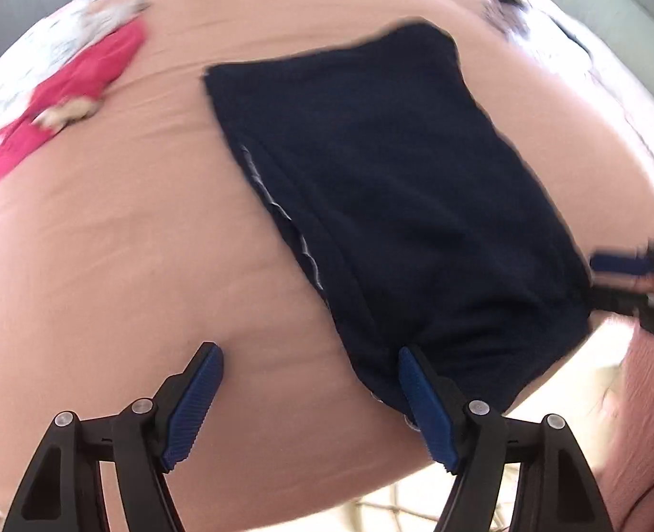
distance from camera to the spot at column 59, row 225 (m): 0.148
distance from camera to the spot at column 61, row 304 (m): 0.133
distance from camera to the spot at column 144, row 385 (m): 0.130
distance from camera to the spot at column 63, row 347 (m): 0.124
